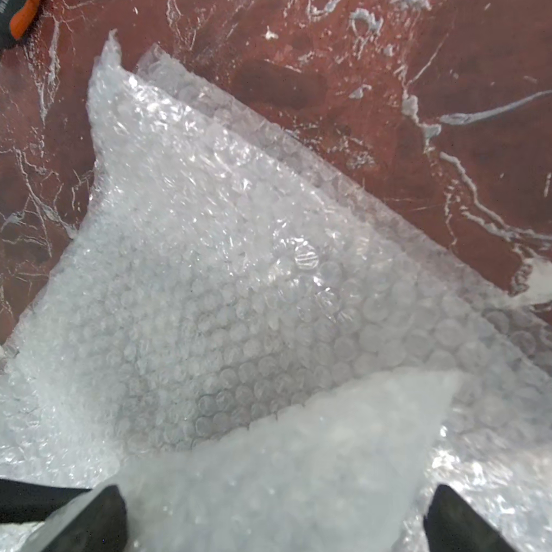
[request] Relative to the TCP, is the bubble wrap at (239, 287) off to the right? Write 1 for yes and 0 for no.
[reply] 0
[request] in gripper frame, up/down to the bubble wrap at (239, 287)?
[reply] up 1.2 cm
[request] Going 20 cm along the direction the fingers point: short of the bubble wrap at (239, 287) still? Write 1 for yes and 0 for no.
[reply] 0
